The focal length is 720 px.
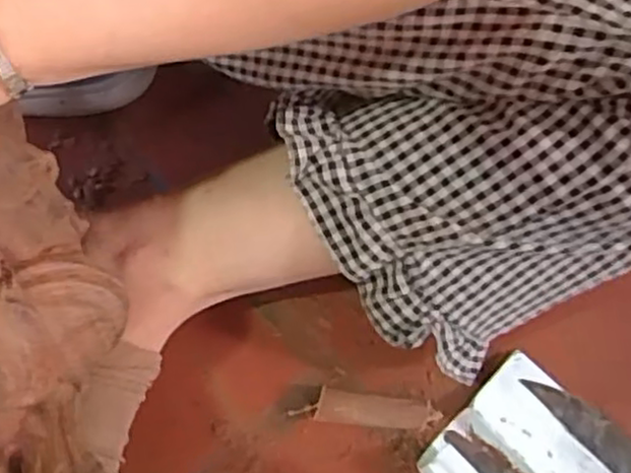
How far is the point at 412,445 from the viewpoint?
0.441 meters

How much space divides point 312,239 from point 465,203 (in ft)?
0.251

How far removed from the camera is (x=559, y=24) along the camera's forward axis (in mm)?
316

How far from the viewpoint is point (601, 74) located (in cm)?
31.8

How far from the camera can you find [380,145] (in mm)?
367

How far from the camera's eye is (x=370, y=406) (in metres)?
0.435

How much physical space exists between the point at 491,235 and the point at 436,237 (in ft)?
0.084

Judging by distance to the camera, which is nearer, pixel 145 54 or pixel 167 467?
pixel 145 54

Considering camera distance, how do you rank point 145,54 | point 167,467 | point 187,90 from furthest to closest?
point 187,90 > point 167,467 > point 145,54

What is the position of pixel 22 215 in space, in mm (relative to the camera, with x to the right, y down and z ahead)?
(-124, -9, 292)

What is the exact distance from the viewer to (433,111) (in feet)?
1.194

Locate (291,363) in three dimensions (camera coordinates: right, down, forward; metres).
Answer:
(-0.016, 0.079, 0.447)

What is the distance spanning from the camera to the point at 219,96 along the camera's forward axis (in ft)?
1.687

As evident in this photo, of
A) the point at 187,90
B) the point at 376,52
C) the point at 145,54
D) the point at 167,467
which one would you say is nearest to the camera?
the point at 145,54

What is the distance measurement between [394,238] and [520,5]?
0.117 m

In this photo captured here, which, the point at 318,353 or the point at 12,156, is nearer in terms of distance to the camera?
the point at 12,156

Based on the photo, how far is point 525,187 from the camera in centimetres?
34.6

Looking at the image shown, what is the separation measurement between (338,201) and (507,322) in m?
0.122

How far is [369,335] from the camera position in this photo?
467 mm

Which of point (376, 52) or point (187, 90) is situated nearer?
point (376, 52)

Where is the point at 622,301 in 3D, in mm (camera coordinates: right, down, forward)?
(203, 45, 516)

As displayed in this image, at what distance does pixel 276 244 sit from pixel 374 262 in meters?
0.051
